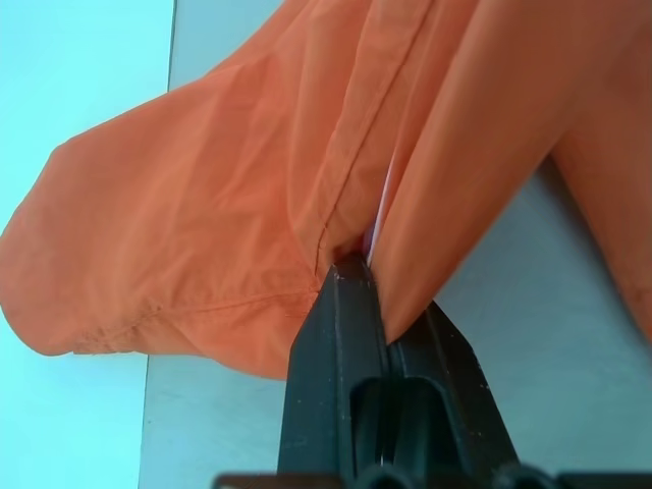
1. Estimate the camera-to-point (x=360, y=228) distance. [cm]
8.6 centimetres
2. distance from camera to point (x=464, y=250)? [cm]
6.6 centimetres
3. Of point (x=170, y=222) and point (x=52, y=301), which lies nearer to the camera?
point (x=170, y=222)
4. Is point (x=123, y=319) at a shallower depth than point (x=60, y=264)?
yes
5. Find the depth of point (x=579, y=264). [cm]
16.3 centimetres
